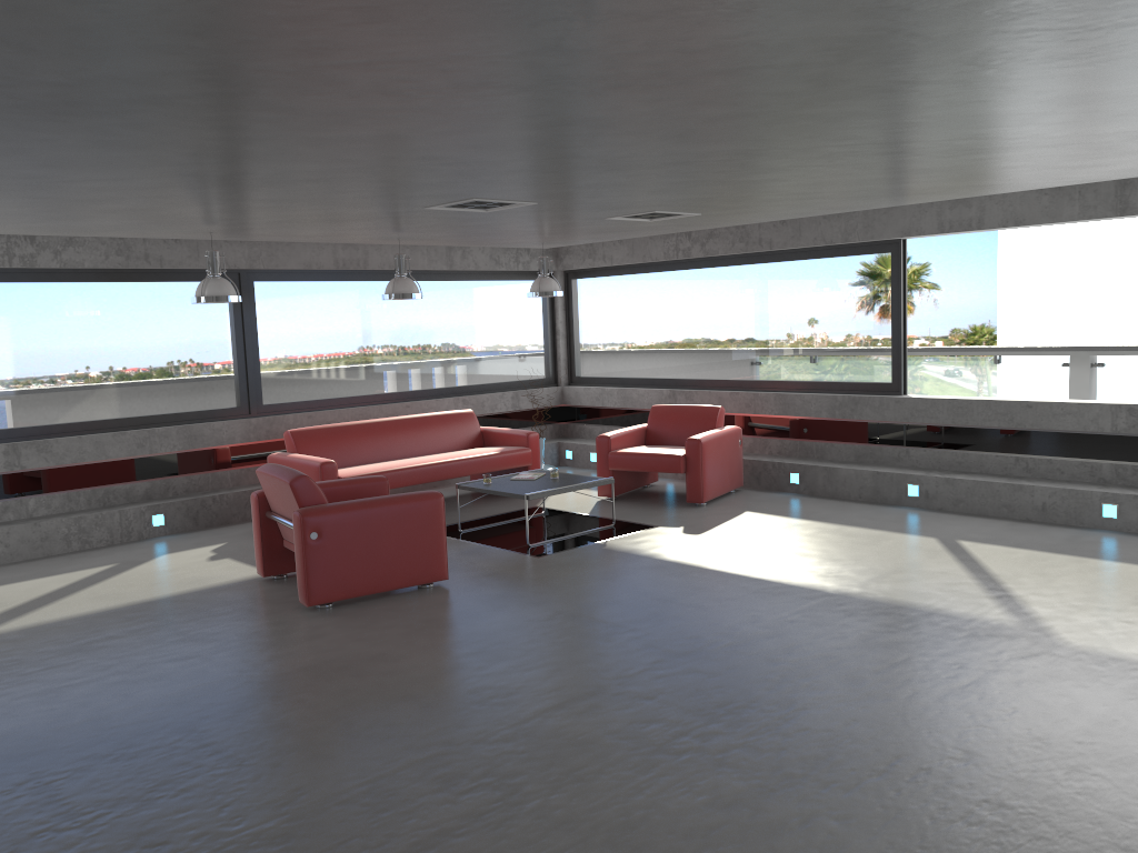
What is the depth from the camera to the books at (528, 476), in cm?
893.5
